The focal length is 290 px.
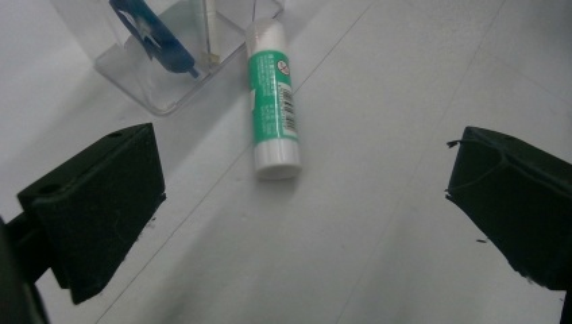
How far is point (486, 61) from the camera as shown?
232 mm

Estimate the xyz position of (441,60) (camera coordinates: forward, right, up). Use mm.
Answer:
(224, 120, 79)

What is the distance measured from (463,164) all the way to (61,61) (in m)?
0.216

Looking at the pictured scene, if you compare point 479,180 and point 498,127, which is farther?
point 498,127

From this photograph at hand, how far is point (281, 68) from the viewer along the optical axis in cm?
16.7

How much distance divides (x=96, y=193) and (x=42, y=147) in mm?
128

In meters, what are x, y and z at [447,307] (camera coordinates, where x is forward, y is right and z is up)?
(0.155, 0.086, -0.077)

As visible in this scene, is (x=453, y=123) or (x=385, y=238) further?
(x=453, y=123)

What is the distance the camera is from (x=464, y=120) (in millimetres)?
205

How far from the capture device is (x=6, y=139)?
15.3 cm

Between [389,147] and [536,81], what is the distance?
0.153 metres

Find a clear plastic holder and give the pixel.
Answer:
(162,66)

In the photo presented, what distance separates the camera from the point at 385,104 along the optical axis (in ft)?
0.652

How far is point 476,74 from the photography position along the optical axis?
0.735 feet

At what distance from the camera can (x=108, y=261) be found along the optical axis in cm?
6.6

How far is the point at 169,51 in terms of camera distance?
15.4 cm

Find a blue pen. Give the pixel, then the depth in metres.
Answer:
[153,35], 0.144 metres

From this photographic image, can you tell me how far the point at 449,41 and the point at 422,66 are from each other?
0.042 meters

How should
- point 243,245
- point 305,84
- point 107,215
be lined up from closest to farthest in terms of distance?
point 107,215
point 243,245
point 305,84
